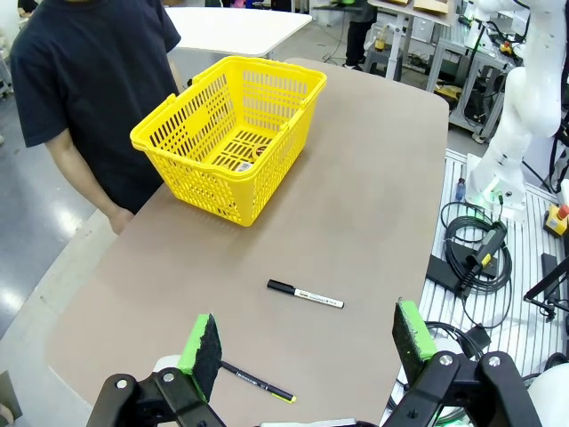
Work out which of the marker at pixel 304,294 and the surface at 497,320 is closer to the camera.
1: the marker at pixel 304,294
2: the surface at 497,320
1
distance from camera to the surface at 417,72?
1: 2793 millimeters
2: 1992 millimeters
1
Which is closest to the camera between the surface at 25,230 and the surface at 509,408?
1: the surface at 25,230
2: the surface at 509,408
2
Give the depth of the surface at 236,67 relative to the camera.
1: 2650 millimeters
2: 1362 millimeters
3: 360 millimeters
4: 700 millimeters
4
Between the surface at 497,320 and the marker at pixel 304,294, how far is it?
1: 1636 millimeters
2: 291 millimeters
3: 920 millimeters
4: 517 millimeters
4
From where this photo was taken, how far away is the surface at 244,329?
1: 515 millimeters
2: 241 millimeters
1
